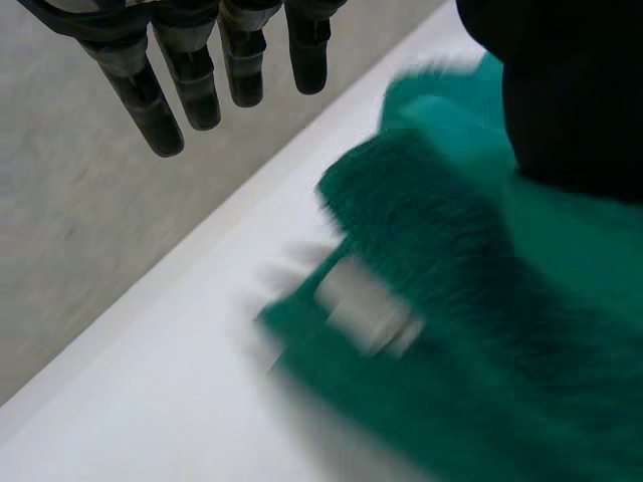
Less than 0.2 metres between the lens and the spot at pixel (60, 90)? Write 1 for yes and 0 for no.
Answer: 0
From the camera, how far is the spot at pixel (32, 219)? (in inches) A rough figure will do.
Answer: 18 inches
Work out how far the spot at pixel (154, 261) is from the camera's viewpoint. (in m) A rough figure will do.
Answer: 0.54 metres
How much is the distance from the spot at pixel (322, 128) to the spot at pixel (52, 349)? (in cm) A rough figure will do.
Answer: 45 centimetres
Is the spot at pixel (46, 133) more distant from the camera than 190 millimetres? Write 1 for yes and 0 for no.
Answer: 1
